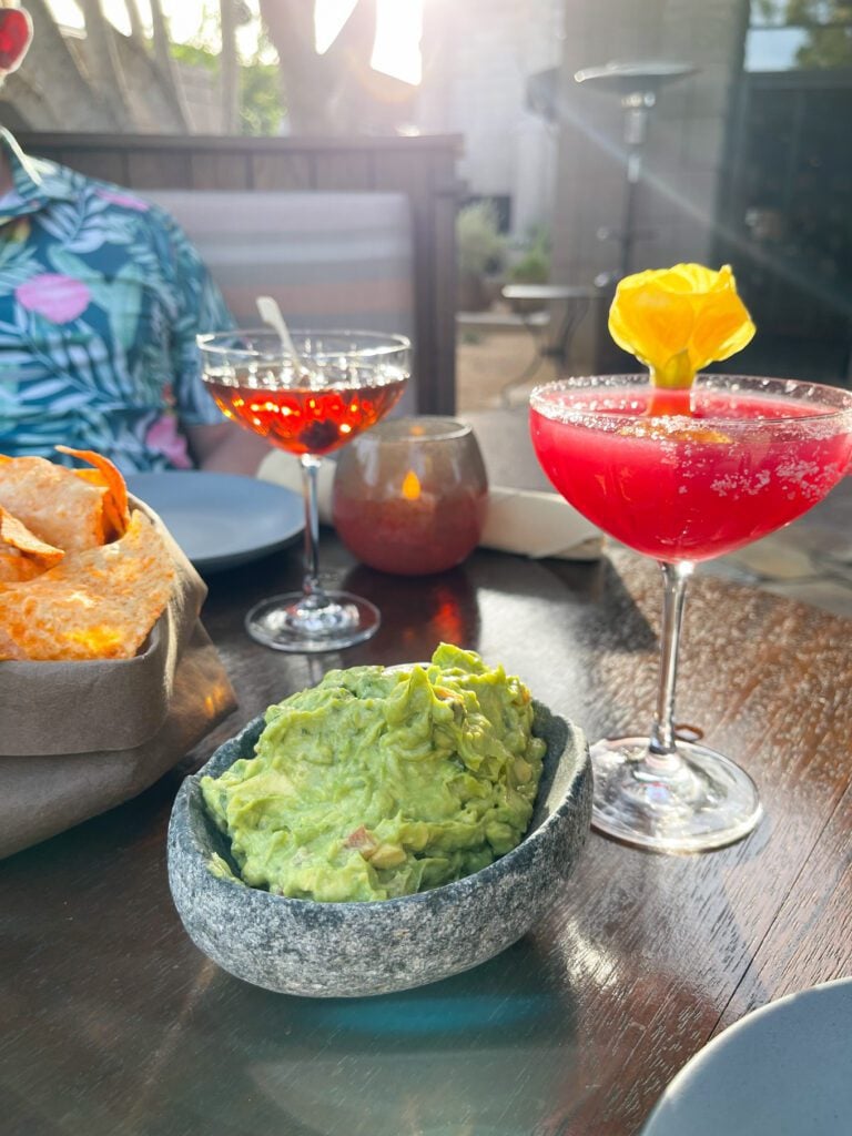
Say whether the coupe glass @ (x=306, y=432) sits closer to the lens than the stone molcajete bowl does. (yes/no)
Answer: No
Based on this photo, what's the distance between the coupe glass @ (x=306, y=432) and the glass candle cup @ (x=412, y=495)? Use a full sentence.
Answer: Measured in 3D, the distance from the coupe glass @ (x=306, y=432) to the glass candle cup @ (x=412, y=495) is 7 cm.
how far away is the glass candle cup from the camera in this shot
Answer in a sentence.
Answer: The distance between the camera and the glass candle cup comes out to 82 cm.
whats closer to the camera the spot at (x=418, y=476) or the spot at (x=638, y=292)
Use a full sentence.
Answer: Looking at the spot at (x=418, y=476) and the spot at (x=638, y=292), what sits nearer the lens is the spot at (x=638, y=292).
